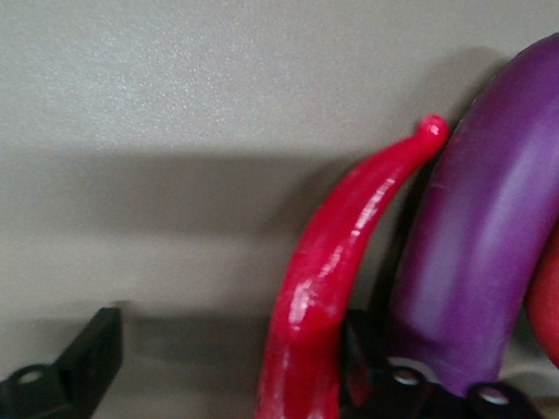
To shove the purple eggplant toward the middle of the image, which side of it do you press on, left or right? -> right
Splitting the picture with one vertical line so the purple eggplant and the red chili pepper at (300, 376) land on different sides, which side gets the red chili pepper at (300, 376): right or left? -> left
